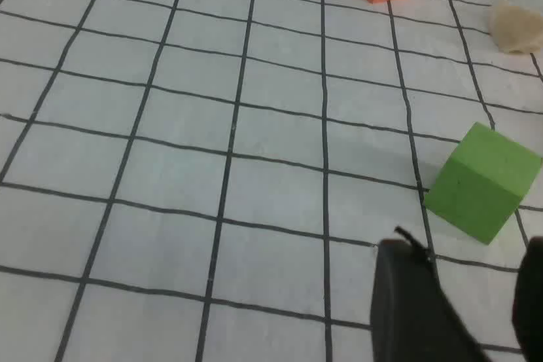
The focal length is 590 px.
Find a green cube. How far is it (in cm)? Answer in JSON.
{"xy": [482, 181], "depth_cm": 25.5}
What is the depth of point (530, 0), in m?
0.445
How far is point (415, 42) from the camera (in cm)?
37.9
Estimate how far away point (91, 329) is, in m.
0.211
